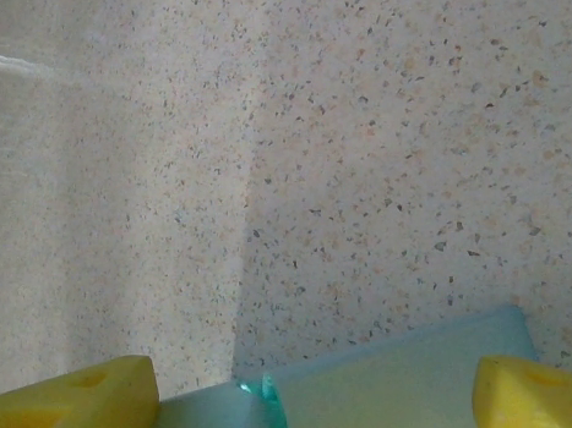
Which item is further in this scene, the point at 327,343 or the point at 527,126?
the point at 327,343

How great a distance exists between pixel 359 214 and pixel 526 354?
7.8 centimetres

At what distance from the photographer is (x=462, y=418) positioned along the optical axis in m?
0.122

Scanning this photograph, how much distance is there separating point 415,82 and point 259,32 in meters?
0.097

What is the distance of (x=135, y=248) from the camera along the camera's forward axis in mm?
325

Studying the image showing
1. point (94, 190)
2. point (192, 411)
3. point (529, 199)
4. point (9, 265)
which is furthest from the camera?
point (9, 265)

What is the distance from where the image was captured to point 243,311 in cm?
24.1

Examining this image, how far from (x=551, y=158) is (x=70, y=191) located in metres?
0.379

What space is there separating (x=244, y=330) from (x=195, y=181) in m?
0.089

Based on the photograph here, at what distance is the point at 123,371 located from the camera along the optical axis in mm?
85

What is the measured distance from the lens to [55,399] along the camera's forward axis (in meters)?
0.076

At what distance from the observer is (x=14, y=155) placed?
533 mm

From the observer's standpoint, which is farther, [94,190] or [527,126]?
[94,190]

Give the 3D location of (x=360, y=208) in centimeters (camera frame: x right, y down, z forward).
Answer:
(3.0, -0.2, 18.9)

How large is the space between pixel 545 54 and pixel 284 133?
114 mm

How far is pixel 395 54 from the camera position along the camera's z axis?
0.581ft

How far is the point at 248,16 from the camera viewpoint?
241 millimetres

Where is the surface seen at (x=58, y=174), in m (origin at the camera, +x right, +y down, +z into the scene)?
(-0.202, -0.036, 0.433)

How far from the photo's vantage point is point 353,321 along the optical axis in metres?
0.191

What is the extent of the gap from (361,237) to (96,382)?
124 mm

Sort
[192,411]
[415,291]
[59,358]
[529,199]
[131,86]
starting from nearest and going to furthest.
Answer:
[192,411] → [529,199] → [415,291] → [131,86] → [59,358]

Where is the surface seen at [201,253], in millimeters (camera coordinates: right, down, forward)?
(-46, 22, 268)

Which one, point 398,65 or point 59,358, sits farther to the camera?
point 59,358
